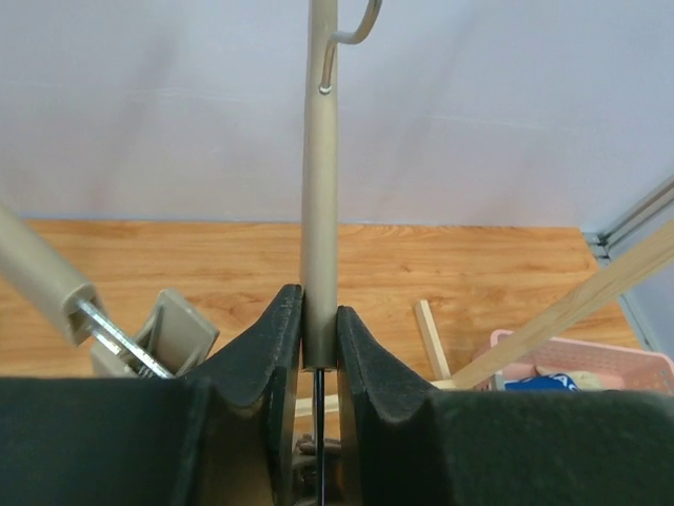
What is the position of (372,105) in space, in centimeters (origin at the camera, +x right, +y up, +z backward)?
(4.3, 18.1, -56.4)

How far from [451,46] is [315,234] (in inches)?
17.85

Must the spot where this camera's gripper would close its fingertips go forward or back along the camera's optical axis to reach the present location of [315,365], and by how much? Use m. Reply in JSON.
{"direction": "back", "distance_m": 0.021}

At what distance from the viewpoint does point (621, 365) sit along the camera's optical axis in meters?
0.69

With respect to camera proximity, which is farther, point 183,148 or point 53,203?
point 53,203

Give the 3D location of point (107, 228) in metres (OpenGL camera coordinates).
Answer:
(-0.334, 0.036, -0.651)

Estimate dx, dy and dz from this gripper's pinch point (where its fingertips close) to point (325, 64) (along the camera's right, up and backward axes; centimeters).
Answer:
(0.2, 8.4, -0.6)

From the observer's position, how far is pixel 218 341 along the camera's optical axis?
60.1 cm

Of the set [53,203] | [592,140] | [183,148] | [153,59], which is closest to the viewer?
[153,59]

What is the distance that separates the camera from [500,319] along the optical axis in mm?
735

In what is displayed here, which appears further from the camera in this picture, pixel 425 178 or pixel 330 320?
pixel 425 178

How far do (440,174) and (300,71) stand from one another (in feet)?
0.94

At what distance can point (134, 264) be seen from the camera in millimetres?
631

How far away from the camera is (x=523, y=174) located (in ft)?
2.40

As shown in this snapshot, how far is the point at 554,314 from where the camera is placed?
432 mm

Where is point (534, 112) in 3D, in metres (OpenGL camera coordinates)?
(0.264, 0.188, -0.616)

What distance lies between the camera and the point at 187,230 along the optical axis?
0.68 m

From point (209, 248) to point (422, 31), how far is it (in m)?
0.41

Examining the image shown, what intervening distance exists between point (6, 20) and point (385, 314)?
1.845 feet

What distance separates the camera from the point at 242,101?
1.727ft

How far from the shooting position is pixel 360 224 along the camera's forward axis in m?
0.77

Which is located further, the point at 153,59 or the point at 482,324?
the point at 482,324

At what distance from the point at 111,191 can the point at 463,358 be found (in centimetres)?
61.5

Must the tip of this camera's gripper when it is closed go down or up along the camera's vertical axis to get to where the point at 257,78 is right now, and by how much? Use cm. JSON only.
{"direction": "up", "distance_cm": 21.4}

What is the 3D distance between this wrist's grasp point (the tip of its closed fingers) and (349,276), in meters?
0.56

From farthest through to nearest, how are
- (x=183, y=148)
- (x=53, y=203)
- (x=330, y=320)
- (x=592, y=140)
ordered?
1. (x=592, y=140)
2. (x=53, y=203)
3. (x=183, y=148)
4. (x=330, y=320)

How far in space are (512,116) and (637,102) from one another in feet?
0.59
